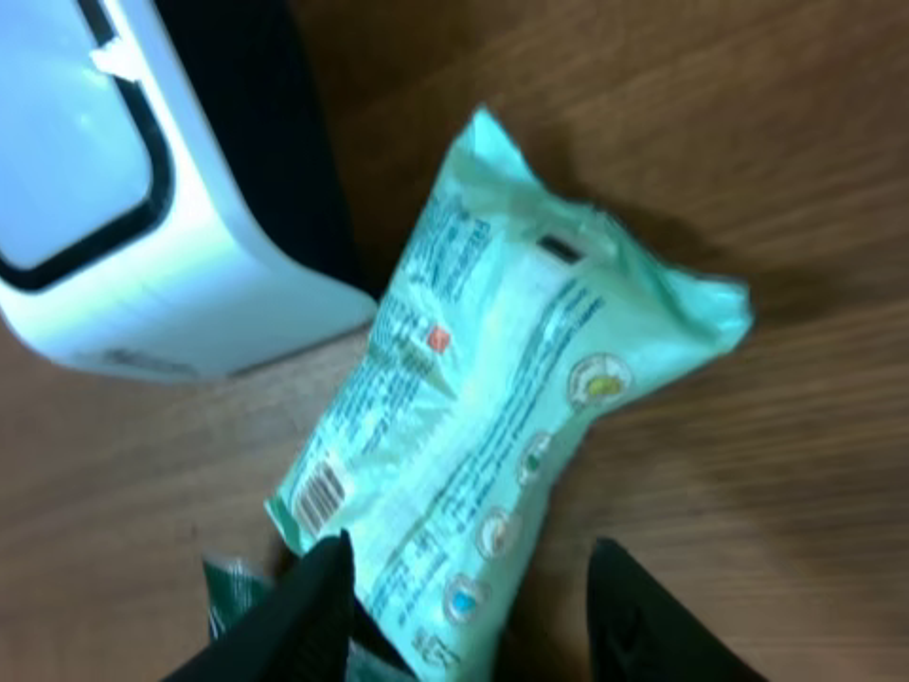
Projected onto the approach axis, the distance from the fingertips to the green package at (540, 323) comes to 35 mm.
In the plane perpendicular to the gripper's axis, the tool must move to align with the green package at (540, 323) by 13 mm right and 26 mm up.
